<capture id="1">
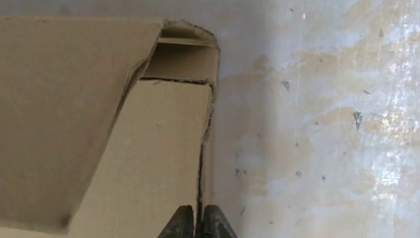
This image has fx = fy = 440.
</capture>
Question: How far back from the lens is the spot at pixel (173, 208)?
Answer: ~193 mm.

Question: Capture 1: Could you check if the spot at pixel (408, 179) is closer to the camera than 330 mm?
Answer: Yes.

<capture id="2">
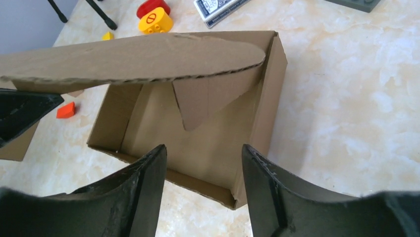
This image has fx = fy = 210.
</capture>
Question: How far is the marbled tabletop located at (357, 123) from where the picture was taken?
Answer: ~235 mm.

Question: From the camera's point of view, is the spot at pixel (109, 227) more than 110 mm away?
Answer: No.

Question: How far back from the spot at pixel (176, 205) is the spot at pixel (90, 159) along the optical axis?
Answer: ~108 mm.

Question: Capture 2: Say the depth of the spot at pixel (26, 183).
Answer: ~475 mm.

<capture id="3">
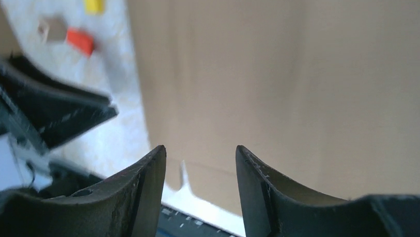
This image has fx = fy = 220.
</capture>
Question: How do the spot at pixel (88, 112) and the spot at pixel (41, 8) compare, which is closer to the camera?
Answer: The spot at pixel (88, 112).

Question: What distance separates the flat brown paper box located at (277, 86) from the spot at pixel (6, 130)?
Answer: ~288 mm.

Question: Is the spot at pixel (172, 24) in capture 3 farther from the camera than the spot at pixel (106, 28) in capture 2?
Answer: No.

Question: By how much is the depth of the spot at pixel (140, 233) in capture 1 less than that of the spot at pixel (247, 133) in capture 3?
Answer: 69 mm.

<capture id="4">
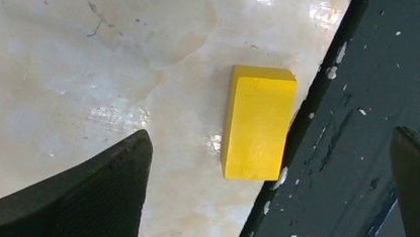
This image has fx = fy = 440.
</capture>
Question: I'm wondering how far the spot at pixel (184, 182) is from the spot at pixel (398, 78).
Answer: ~110 mm.

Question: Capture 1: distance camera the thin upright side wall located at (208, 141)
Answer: ~182 mm.

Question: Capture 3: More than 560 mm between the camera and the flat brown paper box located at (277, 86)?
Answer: No.

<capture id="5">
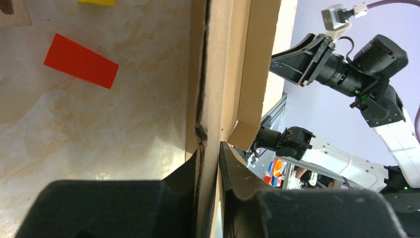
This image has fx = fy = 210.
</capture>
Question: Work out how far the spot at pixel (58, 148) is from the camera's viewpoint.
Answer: ~182 mm.

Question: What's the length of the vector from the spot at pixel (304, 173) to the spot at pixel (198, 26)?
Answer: ~1491 mm.

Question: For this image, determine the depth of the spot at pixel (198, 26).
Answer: ~296 mm.

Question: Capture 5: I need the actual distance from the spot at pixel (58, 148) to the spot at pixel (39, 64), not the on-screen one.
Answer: ~70 mm.

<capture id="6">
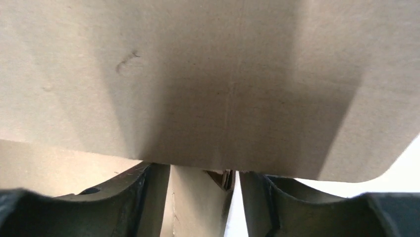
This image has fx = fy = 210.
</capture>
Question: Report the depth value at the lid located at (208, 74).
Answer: ~77 mm.

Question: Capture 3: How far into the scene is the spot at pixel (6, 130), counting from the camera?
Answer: ~228 mm.

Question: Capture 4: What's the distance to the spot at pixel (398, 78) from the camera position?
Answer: ~189 mm.

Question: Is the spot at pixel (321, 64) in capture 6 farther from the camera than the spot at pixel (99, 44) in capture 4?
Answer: No.

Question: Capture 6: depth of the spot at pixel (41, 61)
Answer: ~80 mm.

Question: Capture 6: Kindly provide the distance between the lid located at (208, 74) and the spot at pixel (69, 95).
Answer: ~59 mm.

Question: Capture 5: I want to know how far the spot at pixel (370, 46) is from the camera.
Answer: ~376 mm.

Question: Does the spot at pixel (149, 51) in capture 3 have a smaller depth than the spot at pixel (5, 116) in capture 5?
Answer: No.

